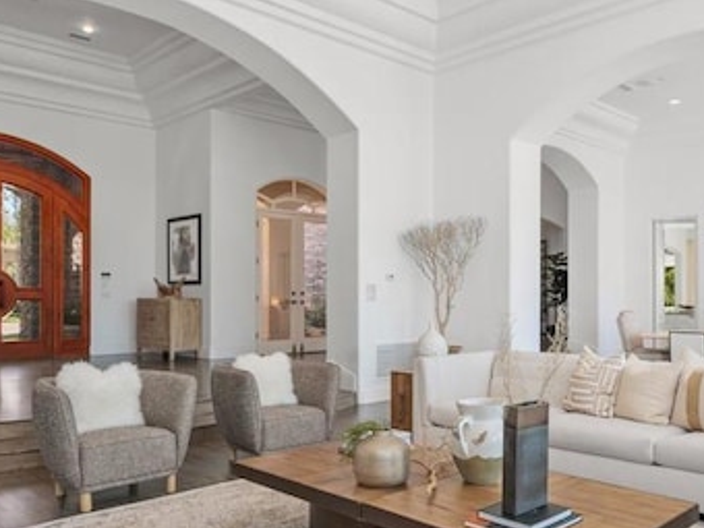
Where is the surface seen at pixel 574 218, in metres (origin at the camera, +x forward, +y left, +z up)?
(10.94, -3.55, 0.72)

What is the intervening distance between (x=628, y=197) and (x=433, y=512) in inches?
382

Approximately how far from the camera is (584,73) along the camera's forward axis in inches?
259

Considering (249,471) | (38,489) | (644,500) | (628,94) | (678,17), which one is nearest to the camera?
(644,500)

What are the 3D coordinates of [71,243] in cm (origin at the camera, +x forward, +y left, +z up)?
(986, 379, 27)

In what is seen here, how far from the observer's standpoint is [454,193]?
784 centimetres

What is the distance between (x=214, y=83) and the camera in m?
9.11

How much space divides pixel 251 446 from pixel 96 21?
19.1 ft

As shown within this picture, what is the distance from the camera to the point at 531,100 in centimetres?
705

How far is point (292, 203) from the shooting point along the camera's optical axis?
1080 cm

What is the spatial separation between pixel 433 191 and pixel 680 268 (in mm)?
7096

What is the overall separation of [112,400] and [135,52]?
6238mm

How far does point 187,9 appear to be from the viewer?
6139 mm

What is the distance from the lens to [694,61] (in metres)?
8.13

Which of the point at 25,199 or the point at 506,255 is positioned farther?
the point at 25,199

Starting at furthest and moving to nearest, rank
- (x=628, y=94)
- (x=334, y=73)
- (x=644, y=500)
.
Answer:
(x=628, y=94) → (x=334, y=73) → (x=644, y=500)

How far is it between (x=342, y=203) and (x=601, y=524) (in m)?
5.40

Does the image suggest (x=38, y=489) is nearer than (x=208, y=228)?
Yes

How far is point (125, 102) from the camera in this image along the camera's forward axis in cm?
1015

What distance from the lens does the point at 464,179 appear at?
25.4ft

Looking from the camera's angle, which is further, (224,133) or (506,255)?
(224,133)

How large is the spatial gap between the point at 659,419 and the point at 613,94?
6549mm

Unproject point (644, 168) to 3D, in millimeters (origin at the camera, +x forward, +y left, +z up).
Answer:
(11074, -4746, 1532)
